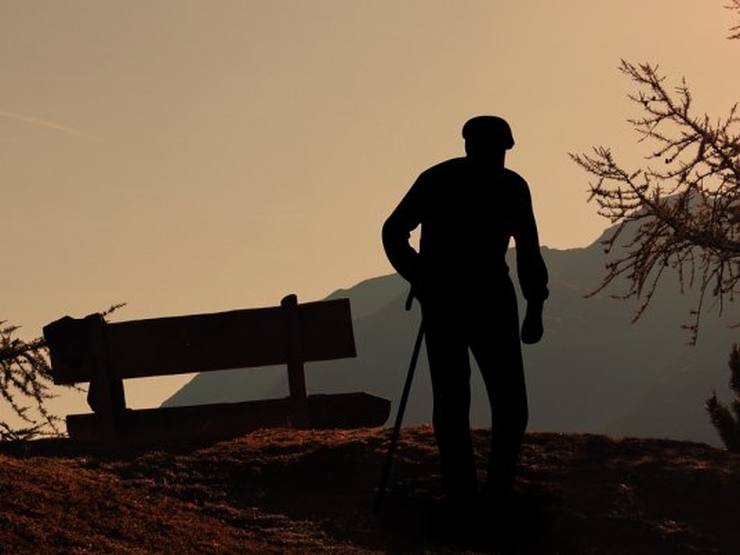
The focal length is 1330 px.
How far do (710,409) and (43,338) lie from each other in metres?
12.4

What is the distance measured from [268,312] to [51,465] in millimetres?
3650

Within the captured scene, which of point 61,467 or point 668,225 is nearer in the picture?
point 61,467

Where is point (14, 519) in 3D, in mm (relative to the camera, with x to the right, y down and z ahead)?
(-2769, 1889, 10203)

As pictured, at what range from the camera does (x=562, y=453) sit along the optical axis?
14.2 metres

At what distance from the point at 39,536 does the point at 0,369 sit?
670 cm

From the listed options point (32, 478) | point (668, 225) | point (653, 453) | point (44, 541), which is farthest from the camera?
point (668, 225)

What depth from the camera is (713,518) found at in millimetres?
12578

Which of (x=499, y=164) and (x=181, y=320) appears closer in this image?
(x=499, y=164)

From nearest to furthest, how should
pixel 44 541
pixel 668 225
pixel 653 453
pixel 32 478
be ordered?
pixel 44 541 < pixel 32 478 < pixel 653 453 < pixel 668 225

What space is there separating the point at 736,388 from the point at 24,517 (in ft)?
54.5

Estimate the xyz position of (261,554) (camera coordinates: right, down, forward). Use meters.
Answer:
(-0.86, 2.19, 10.47)

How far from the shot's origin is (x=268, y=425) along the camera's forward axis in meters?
15.9

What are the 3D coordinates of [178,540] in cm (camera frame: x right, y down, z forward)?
(-154, 211, 1059)

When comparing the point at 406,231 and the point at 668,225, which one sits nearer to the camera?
the point at 406,231

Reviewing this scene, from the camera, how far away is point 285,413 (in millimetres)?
15789

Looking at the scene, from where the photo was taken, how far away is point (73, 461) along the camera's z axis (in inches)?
527

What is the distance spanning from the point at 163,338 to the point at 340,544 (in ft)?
17.9

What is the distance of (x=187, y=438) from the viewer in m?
14.8

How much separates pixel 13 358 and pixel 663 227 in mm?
8453

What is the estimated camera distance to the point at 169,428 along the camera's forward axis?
1587 centimetres

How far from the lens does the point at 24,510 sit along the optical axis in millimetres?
10601

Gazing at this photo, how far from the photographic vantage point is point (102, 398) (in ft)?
51.7
